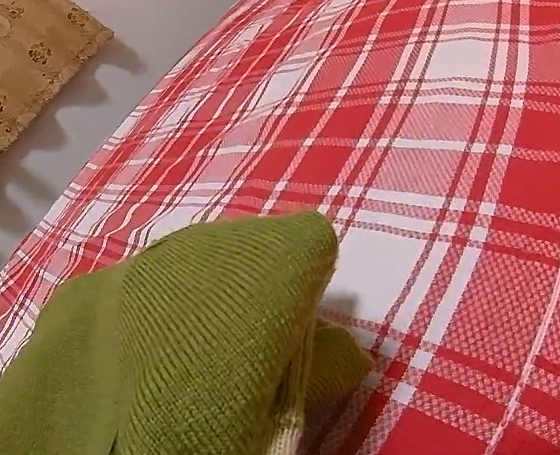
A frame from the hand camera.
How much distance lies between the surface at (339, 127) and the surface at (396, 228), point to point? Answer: 96 mm
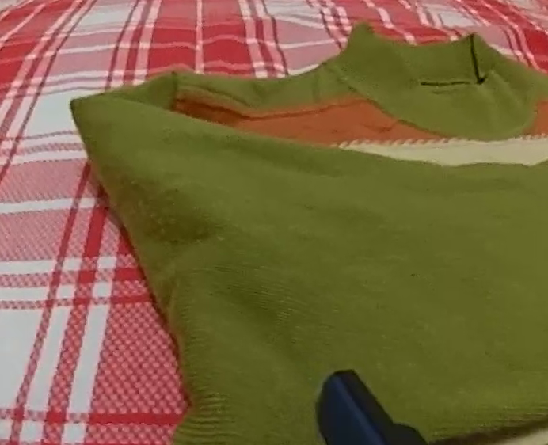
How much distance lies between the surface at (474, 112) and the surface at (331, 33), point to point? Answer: 140 mm
